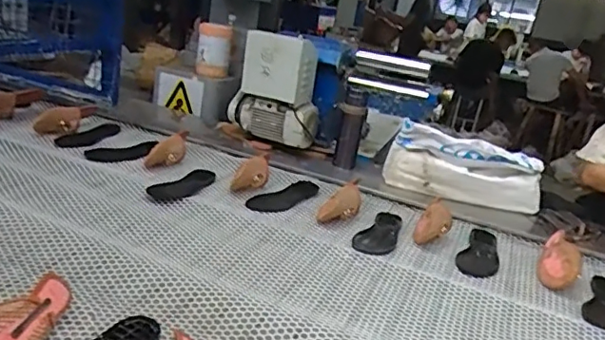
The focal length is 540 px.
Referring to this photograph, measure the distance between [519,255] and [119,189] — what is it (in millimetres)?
958

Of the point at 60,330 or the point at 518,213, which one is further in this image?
the point at 518,213

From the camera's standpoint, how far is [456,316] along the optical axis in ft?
3.31

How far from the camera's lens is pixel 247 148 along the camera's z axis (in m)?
1.67

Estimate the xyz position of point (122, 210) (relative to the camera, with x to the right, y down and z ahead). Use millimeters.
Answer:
(-392, 88, 1183)

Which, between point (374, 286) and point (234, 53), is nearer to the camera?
point (374, 286)

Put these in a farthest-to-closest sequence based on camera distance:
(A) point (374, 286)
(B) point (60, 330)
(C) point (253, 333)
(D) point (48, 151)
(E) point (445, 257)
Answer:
1. (D) point (48, 151)
2. (E) point (445, 257)
3. (A) point (374, 286)
4. (C) point (253, 333)
5. (B) point (60, 330)

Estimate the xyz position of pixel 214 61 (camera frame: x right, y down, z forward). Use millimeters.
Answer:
(-308, -381, 1905)

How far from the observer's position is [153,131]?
1624mm

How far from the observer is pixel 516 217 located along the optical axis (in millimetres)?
1493

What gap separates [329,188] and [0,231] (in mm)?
776

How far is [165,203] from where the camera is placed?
1.26 m

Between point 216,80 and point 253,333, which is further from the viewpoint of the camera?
point 216,80

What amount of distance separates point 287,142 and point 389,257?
0.59 m

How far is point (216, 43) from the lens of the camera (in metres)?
1.84

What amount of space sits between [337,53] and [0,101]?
99.3 centimetres

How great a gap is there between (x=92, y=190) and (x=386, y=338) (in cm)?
77.9

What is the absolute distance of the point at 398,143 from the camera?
1.54 m

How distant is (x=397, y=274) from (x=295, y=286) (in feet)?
0.75

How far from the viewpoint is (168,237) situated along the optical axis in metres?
1.12

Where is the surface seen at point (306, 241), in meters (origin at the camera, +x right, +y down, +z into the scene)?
(0.010, 0.161, 1.217)

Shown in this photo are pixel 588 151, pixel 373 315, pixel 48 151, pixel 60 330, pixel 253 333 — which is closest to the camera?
pixel 60 330

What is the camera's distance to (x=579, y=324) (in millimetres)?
1043
